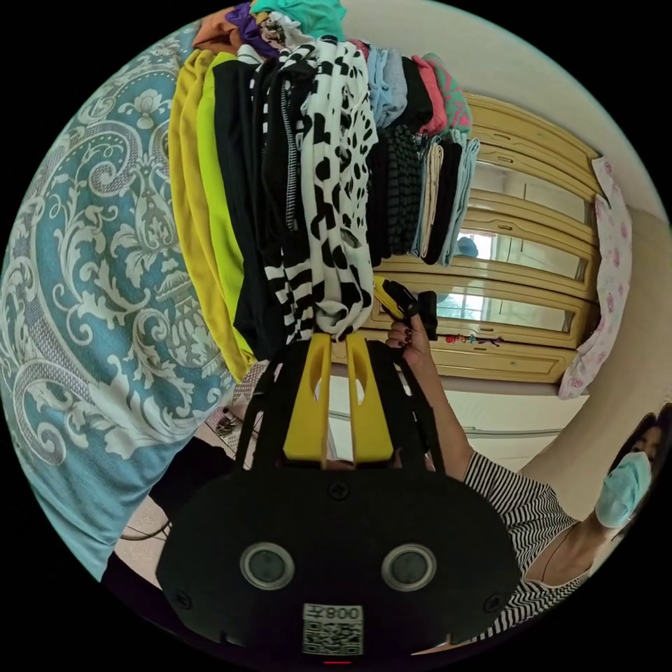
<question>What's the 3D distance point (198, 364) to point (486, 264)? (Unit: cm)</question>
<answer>159.6</answer>
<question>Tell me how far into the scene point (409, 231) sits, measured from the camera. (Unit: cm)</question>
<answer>60.2</answer>
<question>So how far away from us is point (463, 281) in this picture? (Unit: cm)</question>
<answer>120.6</answer>
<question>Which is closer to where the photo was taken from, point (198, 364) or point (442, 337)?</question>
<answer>point (198, 364)</answer>
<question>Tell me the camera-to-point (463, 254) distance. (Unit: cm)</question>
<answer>109.2</answer>
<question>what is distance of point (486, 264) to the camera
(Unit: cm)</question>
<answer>108.4</answer>
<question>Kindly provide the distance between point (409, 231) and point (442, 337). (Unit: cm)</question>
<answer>120.0</answer>
